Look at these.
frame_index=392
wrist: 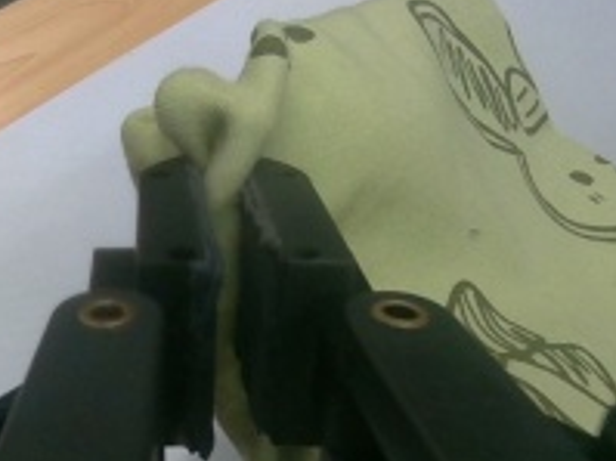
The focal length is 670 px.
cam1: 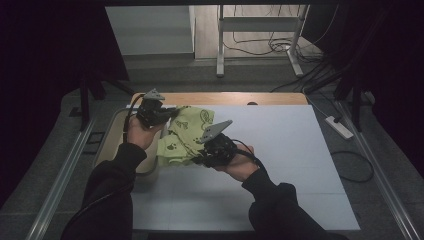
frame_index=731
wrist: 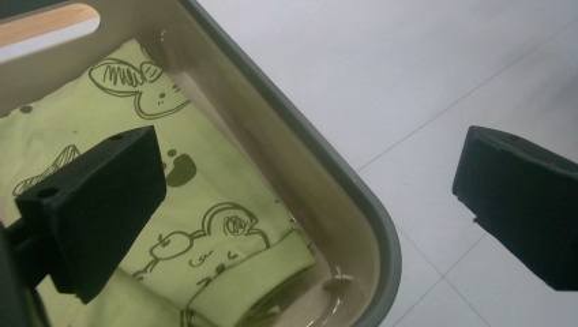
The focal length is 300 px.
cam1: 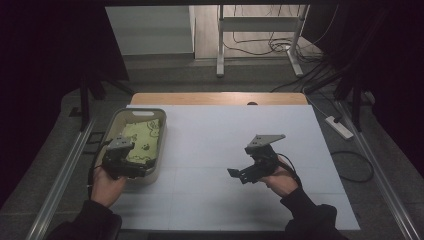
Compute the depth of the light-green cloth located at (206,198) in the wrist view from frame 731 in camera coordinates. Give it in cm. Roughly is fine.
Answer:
18 centimetres from the camera.
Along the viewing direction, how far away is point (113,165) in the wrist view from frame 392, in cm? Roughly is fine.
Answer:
30 centimetres or so.
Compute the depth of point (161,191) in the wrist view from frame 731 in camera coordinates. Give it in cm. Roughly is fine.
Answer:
Looks like 9 centimetres.
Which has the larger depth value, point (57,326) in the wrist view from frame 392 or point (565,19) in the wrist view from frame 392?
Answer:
Farther: point (565,19) in the wrist view from frame 392
